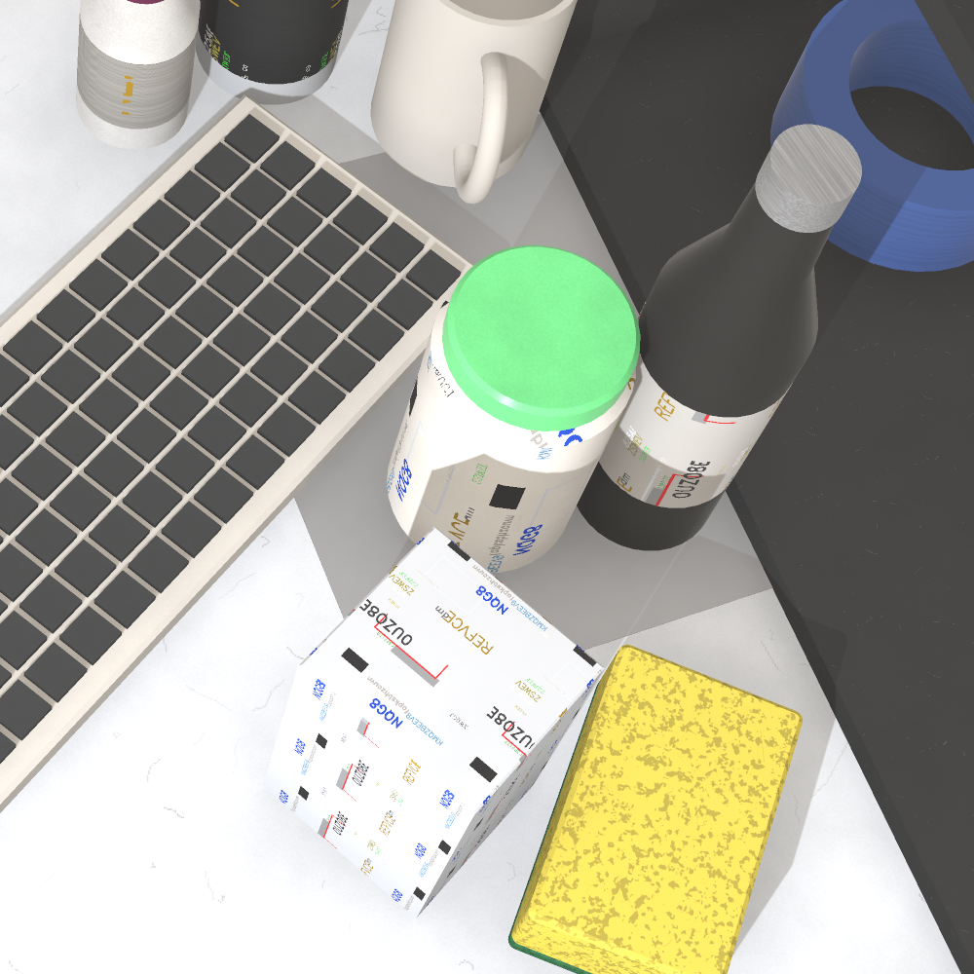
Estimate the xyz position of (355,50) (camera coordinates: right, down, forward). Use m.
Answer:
(-0.057, -0.188, 1.016)

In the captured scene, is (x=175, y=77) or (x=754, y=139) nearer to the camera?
(x=175, y=77)

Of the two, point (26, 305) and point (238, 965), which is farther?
point (26, 305)

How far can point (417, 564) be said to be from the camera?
78.0 cm

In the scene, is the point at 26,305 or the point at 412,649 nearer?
the point at 412,649

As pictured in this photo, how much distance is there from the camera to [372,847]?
830mm

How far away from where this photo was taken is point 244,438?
0.908 m

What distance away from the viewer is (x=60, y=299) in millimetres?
917

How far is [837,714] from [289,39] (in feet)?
1.142

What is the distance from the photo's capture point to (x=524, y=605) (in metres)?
0.781

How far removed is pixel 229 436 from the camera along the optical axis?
90.4 cm

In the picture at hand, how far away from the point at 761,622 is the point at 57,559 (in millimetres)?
275

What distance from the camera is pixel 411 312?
0.943 metres

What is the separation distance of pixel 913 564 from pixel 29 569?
346 mm

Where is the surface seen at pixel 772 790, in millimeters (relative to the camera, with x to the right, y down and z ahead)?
(104, 110, 856)

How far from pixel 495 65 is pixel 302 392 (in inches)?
5.76

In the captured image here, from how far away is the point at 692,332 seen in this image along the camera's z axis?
0.805 meters
